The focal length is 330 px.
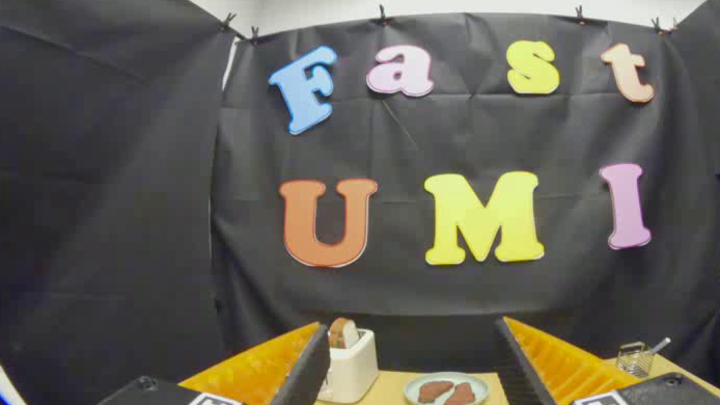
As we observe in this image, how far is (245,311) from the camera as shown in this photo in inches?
40.48

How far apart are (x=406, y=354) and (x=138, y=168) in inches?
39.73

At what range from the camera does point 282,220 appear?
3.446 ft

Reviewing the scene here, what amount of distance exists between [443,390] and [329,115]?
99.4 cm

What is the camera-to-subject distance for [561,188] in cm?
83.4

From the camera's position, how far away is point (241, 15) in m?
1.751

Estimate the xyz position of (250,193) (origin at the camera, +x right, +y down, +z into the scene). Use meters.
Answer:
(-0.363, -0.030, 1.063)

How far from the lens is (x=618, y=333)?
704 millimetres

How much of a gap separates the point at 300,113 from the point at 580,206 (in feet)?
3.124

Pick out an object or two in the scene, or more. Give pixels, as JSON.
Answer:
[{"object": "small wire basket", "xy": [636, 356]}]

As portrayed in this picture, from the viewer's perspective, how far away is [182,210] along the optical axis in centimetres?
96.9

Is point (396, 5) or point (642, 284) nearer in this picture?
point (642, 284)

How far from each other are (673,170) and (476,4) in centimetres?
134.7

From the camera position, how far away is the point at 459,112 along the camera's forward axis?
95.9 centimetres

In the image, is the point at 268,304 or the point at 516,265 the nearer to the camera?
the point at 516,265

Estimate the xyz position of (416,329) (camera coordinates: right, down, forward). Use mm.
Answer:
(150, 419, 883)

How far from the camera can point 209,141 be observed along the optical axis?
1075 millimetres

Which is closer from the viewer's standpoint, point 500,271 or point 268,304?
point 500,271
